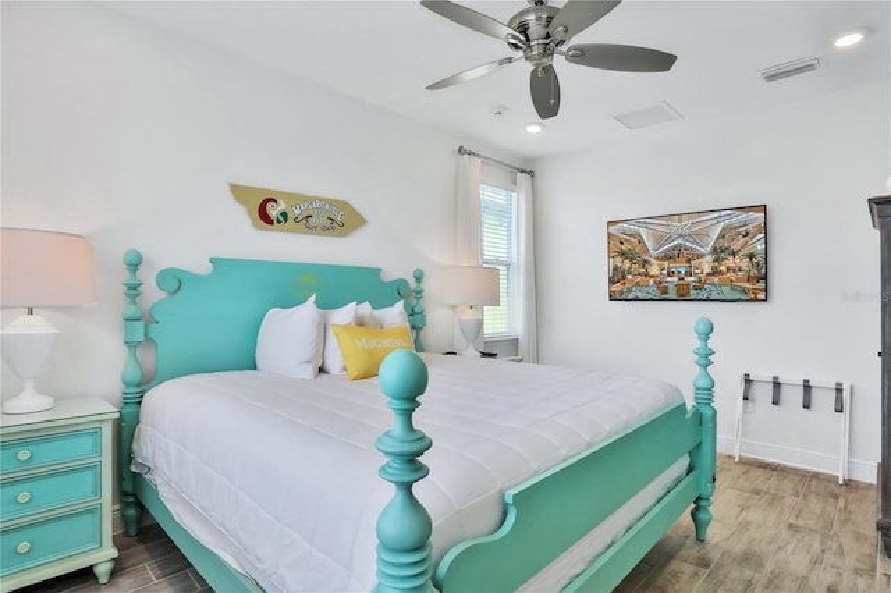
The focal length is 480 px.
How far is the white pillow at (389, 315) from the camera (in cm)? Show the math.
Edges: (373, 315), (407, 315)
Actual span ≈ 22.2 cm
Span in pixels = 407 − 373 = 34 px
Distance = focal length × actual span / span in pixels = 480 × 22.2 / 34 = 313.4 cm
